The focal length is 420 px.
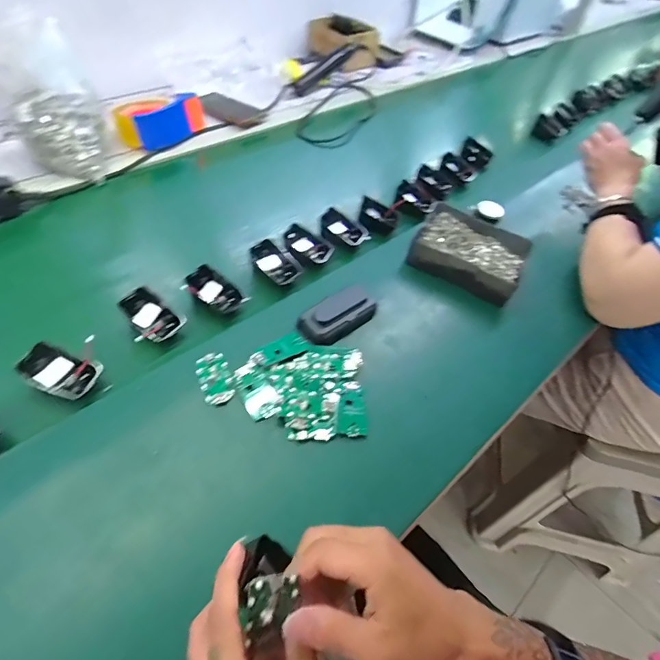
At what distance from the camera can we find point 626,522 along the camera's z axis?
1130 millimetres

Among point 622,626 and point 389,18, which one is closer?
point 622,626

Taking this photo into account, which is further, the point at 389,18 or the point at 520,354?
the point at 389,18

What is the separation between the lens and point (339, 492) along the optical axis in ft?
1.38

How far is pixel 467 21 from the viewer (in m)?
1.22

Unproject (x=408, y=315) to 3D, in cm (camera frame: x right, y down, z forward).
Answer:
(10.6, -1.9, 56.5)

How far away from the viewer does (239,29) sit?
137.7 centimetres

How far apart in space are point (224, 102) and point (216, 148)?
14.4 cm

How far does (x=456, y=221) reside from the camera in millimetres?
648

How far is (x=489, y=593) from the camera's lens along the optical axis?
104.5 cm

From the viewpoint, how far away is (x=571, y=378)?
0.73 m

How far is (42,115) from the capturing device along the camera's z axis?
631 millimetres

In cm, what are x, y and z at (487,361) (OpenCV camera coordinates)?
(20.6, 4.1, 54.5)

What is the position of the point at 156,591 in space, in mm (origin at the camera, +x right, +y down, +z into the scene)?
(-147, 221, 353)

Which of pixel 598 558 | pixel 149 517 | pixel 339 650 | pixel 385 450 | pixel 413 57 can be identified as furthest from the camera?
pixel 413 57

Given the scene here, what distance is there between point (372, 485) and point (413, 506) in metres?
0.04

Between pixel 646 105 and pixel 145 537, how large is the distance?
92.8 centimetres

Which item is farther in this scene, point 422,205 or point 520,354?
point 422,205

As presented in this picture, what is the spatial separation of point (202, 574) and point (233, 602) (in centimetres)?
12.8

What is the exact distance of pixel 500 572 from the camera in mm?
1063

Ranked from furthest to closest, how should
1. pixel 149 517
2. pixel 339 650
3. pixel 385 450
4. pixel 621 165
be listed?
pixel 621 165 > pixel 385 450 > pixel 149 517 > pixel 339 650

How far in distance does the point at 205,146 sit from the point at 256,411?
1.931 ft
